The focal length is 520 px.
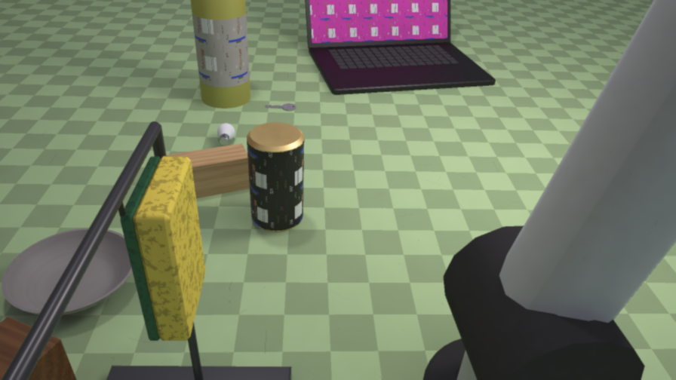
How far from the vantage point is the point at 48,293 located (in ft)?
1.752

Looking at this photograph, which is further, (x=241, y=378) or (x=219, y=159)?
(x=219, y=159)

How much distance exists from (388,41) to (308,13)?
19.6 cm

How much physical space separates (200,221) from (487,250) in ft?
1.285

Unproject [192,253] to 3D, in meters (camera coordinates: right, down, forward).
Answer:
(-0.089, 0.039, 0.317)

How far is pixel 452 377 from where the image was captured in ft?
1.440

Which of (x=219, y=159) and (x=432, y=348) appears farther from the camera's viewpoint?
(x=219, y=159)

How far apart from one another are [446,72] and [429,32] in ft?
0.613

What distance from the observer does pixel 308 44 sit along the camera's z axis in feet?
3.769

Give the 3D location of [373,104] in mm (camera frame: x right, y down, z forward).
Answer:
(65, -158, 953)

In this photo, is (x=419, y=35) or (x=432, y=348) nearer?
(x=432, y=348)

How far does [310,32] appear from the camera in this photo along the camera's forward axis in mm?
1143

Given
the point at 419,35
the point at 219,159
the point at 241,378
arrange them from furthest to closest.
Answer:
the point at 419,35
the point at 219,159
the point at 241,378

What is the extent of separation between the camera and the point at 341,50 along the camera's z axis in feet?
3.736

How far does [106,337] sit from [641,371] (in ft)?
1.478

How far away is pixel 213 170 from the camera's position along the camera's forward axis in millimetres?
674

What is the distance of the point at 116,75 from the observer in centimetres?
100.2

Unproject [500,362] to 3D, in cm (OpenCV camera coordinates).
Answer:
(10.1, 10.7, 32.2)

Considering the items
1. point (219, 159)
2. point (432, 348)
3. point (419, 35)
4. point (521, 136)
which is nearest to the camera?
point (432, 348)

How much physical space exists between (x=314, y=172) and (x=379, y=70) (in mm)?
393

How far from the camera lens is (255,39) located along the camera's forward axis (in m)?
1.210

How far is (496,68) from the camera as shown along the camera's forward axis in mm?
1130

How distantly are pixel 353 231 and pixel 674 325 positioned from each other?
1.193 feet
